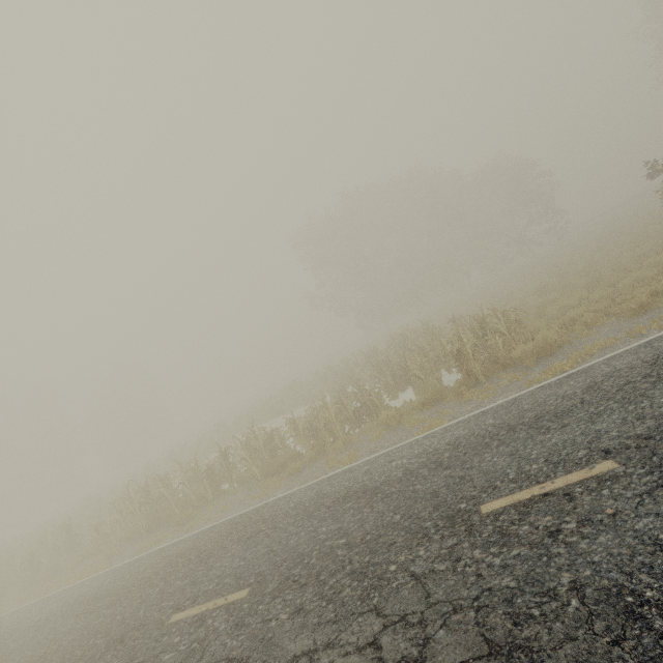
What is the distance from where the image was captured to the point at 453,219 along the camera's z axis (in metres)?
34.2

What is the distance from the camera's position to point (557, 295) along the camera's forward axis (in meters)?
14.8

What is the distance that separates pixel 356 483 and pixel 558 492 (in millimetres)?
4234

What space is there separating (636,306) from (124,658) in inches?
537

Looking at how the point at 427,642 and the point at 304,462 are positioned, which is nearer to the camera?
the point at 427,642

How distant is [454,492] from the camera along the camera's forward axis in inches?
208

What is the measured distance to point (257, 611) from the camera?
16.4 feet

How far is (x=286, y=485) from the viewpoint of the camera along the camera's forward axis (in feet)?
34.0

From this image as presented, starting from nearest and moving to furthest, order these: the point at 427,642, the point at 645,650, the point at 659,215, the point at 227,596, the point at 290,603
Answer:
the point at 645,650 < the point at 427,642 < the point at 290,603 < the point at 227,596 < the point at 659,215

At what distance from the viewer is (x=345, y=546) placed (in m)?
5.40

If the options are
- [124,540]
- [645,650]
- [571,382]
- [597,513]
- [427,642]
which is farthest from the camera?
[124,540]

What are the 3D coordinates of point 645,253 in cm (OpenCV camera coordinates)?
(1321, -329, 1393)

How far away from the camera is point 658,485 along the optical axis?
142 inches

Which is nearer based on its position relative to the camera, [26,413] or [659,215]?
[659,215]

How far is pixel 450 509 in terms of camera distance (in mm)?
4961

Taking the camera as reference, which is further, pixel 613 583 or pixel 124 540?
pixel 124 540

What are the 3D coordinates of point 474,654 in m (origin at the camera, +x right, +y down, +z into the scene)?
(1.30, 2.92, 3.00)

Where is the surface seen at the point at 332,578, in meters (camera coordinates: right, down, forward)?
(0.01, 3.61, 4.85)

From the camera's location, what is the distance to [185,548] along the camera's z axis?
9.05 metres
